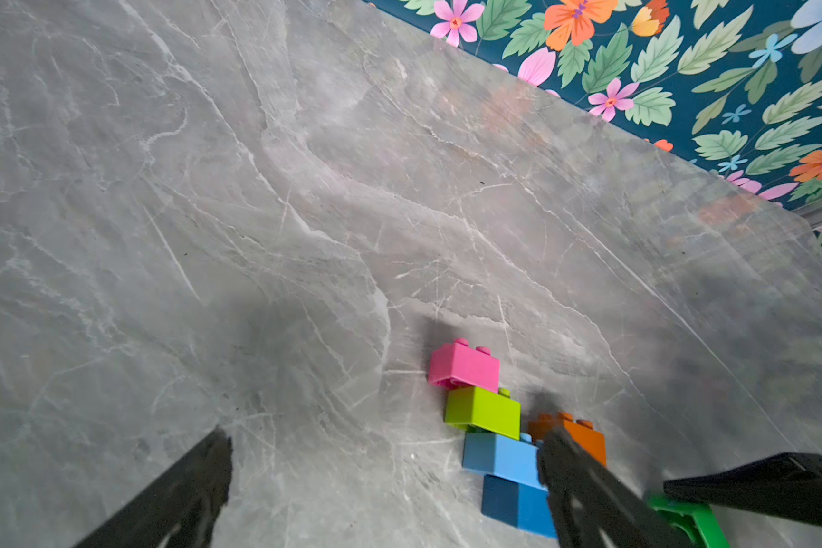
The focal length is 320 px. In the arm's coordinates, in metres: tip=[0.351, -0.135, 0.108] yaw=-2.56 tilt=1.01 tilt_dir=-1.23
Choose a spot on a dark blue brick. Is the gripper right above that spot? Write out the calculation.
Dark blue brick: at (499, 501)
Where the gripper would land: (331, 446)
Error right in the picture ≈ 0.095 m
Error up in the picture ≈ -0.027 m
Picture right, in the arm's axes = (cos(yaw), sin(yaw)) = (cos(-2.56), sin(-2.56)) = (-0.836, -0.549)
Picture up, in the arm's axes = (-sin(yaw), cos(yaw)) = (0.549, -0.836)
Move = error right * picture right + error up * picture up = 0.095 * (-0.836, -0.549) + (-0.027) * (0.549, -0.836) = (-0.094, -0.030) m
Target = tip + move = (0.351, -0.135) + (-0.094, -0.030) = (0.257, -0.165) m
Distance to move = sqrt((-0.094)^2 + (-0.030)^2) = 0.099 m
Lined up (within 0.02 m)? 0.099 >= 0.02, so no
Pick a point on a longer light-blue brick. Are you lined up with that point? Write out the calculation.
Longer light-blue brick: at (499, 456)
Where the gripper would land: (331, 446)
Error right in the picture ≈ 0.086 m
Error up in the picture ≈ -0.005 m
Picture right, in the arm's axes = (cos(yaw), sin(yaw)) = (cos(-2.56), sin(-2.56)) = (-0.836, -0.549)
Picture up, in the arm's axes = (-sin(yaw), cos(yaw)) = (0.549, -0.836)
Move = error right * picture right + error up * picture up = 0.086 * (-0.836, -0.549) + (-0.005) * (0.549, -0.836) = (-0.075, -0.043) m
Target = tip + move = (0.351, -0.135) + (-0.075, -0.043) = (0.276, -0.178) m
Distance to move = sqrt((-0.075)^2 + (-0.043)^2) = 0.086 m
Lined up (within 0.02 m)? 0.086 >= 0.02, so no
